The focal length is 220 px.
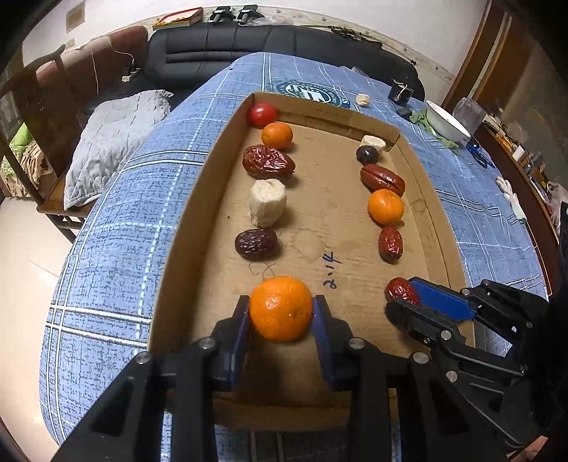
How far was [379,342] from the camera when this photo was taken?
0.411 ft

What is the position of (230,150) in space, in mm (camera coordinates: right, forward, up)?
(-44, 176, 83)

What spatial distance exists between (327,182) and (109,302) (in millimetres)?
199

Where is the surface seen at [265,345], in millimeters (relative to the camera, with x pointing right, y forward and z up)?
(-9, 116, -57)

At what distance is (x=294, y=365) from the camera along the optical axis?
112 mm

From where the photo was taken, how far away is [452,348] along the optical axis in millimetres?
77

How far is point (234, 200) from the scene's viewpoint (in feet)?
0.544

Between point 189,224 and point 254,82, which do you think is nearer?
point 189,224

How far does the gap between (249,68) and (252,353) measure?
50.4cm

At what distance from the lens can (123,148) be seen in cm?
43.3

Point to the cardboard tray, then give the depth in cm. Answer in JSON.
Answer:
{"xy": [199, 199], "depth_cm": 12.9}

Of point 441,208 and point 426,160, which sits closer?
point 441,208

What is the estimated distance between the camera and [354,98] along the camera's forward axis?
355 mm

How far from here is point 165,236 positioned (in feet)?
0.446

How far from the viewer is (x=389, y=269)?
0.512ft

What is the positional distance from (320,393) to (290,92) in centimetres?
39.8

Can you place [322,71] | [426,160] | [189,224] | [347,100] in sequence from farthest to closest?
[322,71] → [347,100] → [426,160] → [189,224]

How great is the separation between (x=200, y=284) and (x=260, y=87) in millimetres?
336
